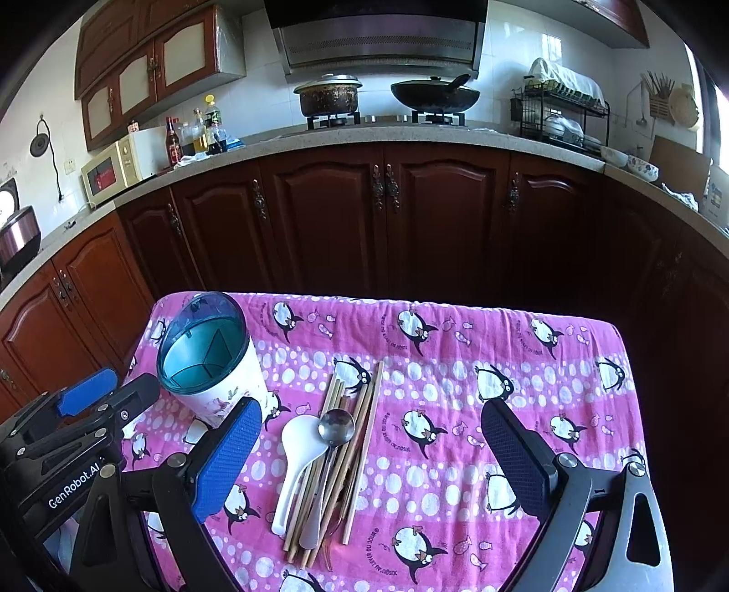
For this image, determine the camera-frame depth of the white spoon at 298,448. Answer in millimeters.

283 millimeters from the camera.

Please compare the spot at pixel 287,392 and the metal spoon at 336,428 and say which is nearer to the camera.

the metal spoon at 336,428

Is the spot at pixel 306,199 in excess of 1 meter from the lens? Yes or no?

No

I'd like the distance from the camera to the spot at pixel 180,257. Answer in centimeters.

Depth: 100 centimeters.

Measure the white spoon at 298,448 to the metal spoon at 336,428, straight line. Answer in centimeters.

5 centimeters or so.

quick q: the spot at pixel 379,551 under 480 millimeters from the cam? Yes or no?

Yes

